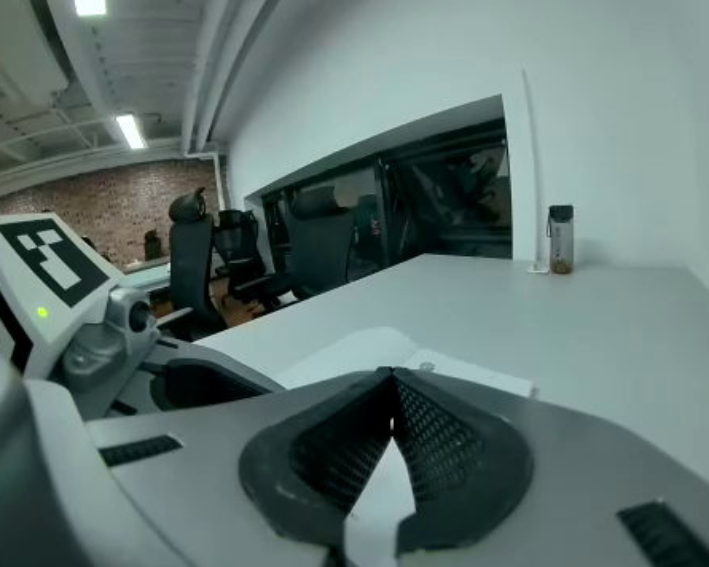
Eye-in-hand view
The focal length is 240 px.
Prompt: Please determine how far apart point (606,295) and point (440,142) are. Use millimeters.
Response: 1075 millimetres

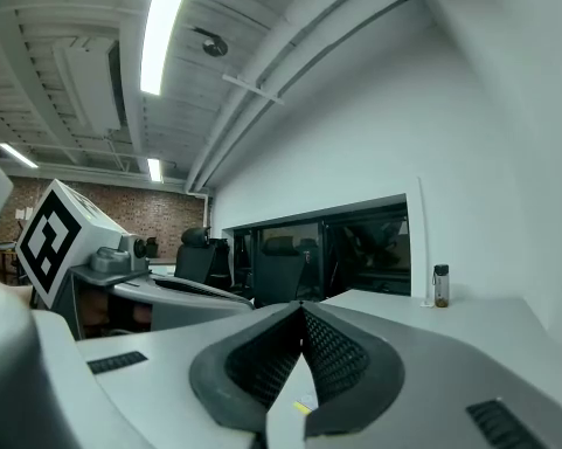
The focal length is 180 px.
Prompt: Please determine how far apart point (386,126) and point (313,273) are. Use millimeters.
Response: 1527 millimetres

